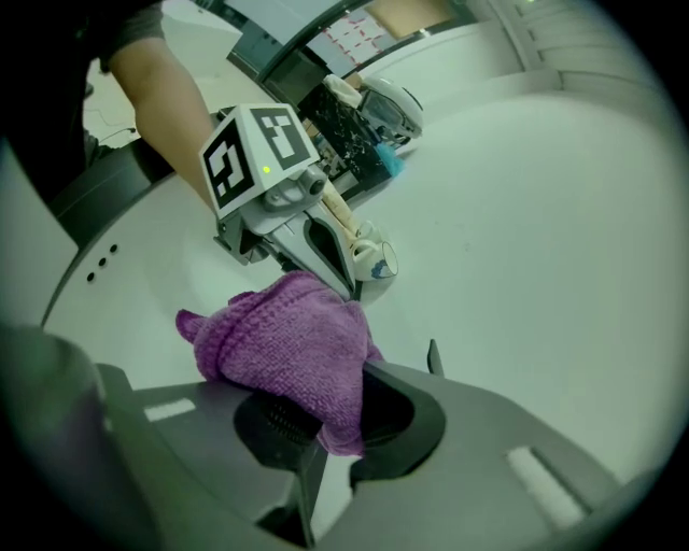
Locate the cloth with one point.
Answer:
(290, 345)

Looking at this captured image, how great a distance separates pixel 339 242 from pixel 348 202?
766mm

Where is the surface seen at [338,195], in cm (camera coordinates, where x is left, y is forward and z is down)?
(1.5, 36.8, -18.7)

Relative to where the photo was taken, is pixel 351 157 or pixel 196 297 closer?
pixel 196 297

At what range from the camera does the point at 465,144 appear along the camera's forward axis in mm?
519

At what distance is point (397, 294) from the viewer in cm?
33.0

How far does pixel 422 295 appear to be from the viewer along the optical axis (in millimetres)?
293

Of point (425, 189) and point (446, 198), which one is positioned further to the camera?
point (425, 189)

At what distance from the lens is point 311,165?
0.141 meters

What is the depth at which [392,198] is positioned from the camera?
60.5 centimetres

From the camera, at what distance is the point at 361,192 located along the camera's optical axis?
2.631ft

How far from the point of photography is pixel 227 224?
0.126 m

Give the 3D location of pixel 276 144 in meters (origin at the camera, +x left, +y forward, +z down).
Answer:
(0.053, 0.101, -0.100)

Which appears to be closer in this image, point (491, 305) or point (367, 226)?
point (491, 305)

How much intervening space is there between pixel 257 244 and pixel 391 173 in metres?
0.761

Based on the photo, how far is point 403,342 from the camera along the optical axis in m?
0.262

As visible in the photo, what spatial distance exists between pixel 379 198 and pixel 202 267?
0.679 meters

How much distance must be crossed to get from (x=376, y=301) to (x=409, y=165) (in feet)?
2.514
